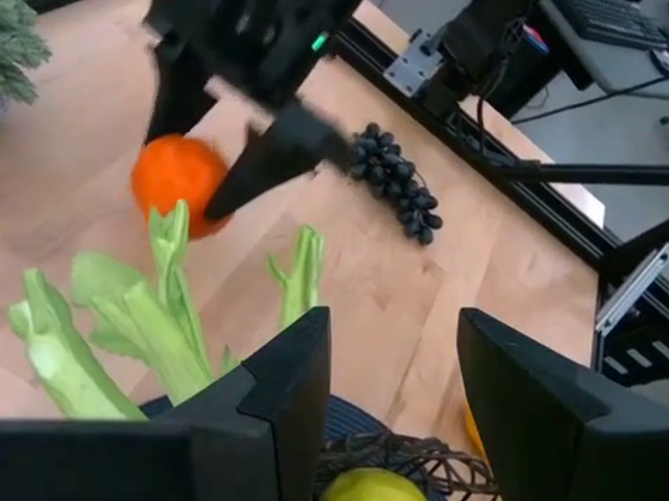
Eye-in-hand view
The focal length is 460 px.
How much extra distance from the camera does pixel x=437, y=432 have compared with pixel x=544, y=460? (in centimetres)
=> Pixel x=437, y=432 sits 35.5 cm further back.
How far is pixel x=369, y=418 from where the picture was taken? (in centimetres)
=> Approximately 39.6 cm.
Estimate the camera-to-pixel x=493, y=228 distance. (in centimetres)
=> Somewhere near 61.1 cm.
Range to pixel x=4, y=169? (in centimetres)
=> Close to 36.2 cm.
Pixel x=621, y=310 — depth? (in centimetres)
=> It's roughly 61.5 cm from the lens.
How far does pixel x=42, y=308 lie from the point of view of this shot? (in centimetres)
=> Roughly 16.7 cm from the viewpoint.
